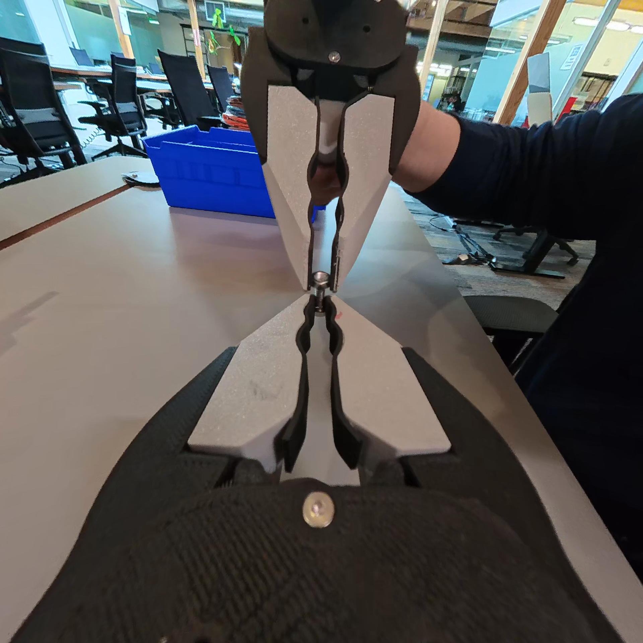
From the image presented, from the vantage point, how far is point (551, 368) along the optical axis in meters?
0.29

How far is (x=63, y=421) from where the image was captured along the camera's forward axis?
18.2cm

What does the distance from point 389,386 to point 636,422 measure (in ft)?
0.90

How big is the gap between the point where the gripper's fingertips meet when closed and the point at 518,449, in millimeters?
189

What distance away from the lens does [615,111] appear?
0.842 feet

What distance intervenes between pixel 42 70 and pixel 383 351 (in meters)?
3.37

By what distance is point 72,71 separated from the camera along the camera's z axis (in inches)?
98.07

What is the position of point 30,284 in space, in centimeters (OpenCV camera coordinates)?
(-30.8, -3.9, 28.6)

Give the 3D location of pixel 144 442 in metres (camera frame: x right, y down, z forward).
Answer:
(-0.042, 0.029, 0.065)

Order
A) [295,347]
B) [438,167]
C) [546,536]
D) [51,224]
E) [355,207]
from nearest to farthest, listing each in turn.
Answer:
[546,536] → [295,347] → [355,207] → [438,167] → [51,224]

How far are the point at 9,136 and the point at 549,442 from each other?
3296mm

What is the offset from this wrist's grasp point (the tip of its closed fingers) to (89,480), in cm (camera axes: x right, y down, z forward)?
(-13.6, 10.8, 0.6)

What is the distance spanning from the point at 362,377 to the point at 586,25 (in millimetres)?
6294

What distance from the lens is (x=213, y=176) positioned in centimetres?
44.0

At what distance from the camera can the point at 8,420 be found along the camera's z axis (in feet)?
0.59

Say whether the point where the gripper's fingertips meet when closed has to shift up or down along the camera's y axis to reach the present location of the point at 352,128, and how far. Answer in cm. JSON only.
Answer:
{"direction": "up", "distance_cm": 8.2}

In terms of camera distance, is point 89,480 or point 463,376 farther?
point 463,376

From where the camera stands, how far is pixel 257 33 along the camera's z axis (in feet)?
0.45

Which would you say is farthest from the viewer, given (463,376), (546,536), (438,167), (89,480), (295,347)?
(438,167)

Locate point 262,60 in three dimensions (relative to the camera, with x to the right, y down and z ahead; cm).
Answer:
(-2.9, -13.0, 13.4)

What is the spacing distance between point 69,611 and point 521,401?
0.940 ft

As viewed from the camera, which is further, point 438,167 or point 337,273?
point 438,167

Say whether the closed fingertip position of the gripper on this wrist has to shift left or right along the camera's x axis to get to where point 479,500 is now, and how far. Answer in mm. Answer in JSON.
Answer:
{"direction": "right", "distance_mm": 32}

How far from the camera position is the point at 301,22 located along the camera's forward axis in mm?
133

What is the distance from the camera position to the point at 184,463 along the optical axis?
61 millimetres

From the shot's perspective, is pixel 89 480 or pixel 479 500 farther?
pixel 89 480

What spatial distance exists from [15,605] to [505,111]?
4.83 m
